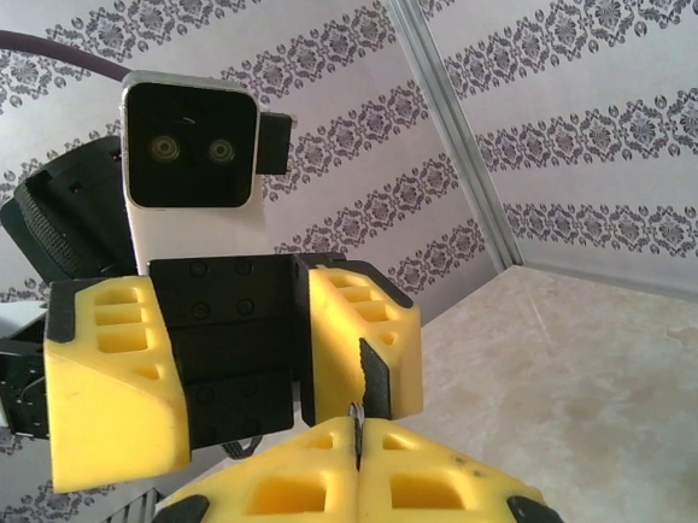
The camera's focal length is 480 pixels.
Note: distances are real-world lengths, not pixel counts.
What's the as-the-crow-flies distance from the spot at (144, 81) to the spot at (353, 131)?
66.3 centimeters
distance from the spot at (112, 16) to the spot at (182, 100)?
63.5 centimeters
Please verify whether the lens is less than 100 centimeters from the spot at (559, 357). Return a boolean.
true
